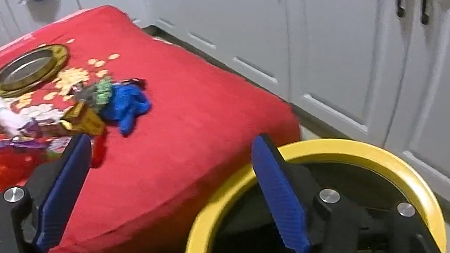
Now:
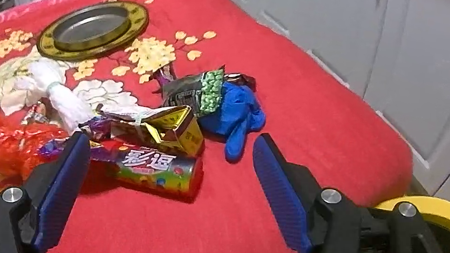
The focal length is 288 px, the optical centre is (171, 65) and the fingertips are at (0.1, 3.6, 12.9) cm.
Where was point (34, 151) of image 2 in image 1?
out of view
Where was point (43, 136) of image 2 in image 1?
out of view
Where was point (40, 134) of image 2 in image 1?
out of view
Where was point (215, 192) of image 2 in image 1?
[115, 158]
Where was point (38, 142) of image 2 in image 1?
out of view
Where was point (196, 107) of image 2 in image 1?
[93, 103]
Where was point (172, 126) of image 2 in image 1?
[73, 113]
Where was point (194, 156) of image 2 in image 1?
[97, 136]
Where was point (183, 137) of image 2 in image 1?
[84, 122]
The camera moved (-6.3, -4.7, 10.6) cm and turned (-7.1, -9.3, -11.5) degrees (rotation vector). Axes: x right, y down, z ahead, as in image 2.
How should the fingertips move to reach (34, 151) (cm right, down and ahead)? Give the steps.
Same point in image 1: out of view, so can't triangulate
Estimated depth ≈ 21.3 cm
Right of the camera ≈ -11.5 cm
Down from the camera ≈ 7.2 cm
Offset = (right, down, depth) - fingertips = (-11.5, 7.2, 21.3) - (0.1, 3.6, 12.9) = (-11.6, 3.6, 8.4) cm
If I closed now, would that point be between the fingertips? no
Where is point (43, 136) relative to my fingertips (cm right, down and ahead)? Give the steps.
Same point in image 1: out of view, so can't triangulate
Estimated depth ≈ 22.7 cm
Right of the camera ≈ -11.2 cm
Down from the camera ≈ 6.2 cm
Offset = (right, down, depth) - fingertips = (-11.2, 6.2, 22.7) - (0.1, 3.6, 12.9) = (-11.3, 2.6, 9.8) cm
If I closed now, would that point be between the fingertips? no
